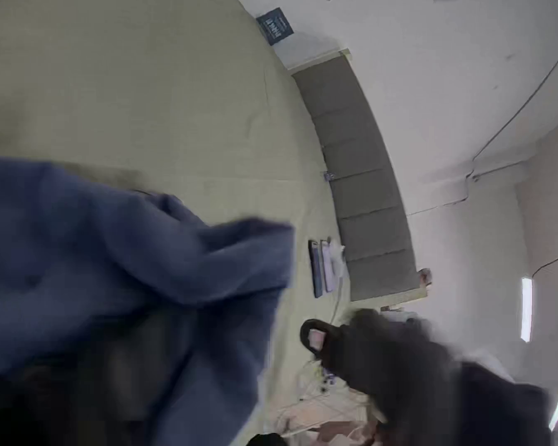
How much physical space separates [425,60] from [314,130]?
3.514 feet

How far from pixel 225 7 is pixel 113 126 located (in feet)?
1.89

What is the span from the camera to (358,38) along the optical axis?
3.078ft

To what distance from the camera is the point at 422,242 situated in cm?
444.4

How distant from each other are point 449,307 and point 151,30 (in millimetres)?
5764

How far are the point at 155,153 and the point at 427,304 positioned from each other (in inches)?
215.10

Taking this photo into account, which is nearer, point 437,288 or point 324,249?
point 324,249

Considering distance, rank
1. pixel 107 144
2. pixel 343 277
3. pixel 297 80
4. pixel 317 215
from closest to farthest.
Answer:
pixel 107 144 → pixel 317 215 → pixel 343 277 → pixel 297 80

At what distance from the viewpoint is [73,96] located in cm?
10.5

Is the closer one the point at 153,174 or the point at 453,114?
the point at 153,174

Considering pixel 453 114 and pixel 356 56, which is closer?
pixel 356 56

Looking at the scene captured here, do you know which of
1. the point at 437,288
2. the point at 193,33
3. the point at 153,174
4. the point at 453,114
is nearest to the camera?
the point at 153,174

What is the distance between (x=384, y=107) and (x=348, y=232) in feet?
4.35

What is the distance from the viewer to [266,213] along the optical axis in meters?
0.38

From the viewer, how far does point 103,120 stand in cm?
13.2

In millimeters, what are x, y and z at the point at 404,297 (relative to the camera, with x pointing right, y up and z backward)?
(495, -295, -821)

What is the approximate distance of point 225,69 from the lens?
346 mm

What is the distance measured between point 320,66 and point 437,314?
16.974 feet

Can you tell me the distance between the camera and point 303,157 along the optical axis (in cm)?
68.6

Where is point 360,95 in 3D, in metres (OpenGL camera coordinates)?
(0.378, 0.569, -0.926)

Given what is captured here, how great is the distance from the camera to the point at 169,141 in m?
0.20

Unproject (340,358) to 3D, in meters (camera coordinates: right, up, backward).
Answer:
(0.065, -0.141, -0.217)

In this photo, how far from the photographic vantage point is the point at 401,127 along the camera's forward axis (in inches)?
77.59
